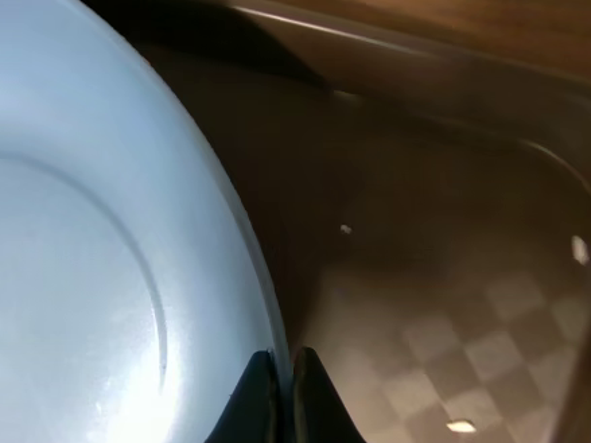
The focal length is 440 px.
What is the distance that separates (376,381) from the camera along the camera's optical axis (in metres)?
0.126

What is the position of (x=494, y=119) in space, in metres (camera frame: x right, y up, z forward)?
(0.052, 0.027, 0.117)

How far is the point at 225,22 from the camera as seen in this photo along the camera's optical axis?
0.380 feet

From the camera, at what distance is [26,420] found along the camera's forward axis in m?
0.128

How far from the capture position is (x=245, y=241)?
0.081 m

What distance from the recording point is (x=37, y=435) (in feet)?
0.420

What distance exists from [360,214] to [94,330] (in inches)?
3.27

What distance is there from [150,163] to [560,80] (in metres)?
0.106

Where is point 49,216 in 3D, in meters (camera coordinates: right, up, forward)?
(-0.072, 0.002, 0.124)

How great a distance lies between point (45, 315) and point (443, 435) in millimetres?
121

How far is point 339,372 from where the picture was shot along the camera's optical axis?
12.6 cm

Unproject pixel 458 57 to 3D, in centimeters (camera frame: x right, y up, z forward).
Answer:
(4.1, 4.2, 11.3)

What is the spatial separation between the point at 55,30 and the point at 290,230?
0.250 ft

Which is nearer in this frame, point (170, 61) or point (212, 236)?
point (212, 236)

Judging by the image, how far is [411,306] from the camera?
123mm

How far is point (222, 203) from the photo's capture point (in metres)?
0.086

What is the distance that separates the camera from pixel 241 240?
8.2 centimetres

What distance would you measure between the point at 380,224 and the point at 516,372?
0.056 metres
